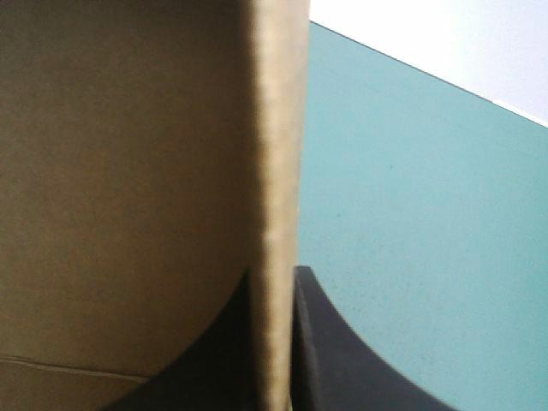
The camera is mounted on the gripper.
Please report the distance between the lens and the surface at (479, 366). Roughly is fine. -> 0.42 meters
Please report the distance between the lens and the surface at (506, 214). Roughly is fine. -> 0.48 meters
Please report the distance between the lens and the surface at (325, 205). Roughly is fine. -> 0.42 meters
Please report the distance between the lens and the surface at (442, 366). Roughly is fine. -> 0.40 meters
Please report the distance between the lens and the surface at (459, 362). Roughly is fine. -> 0.41 meters
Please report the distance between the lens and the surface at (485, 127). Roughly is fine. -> 0.51 meters
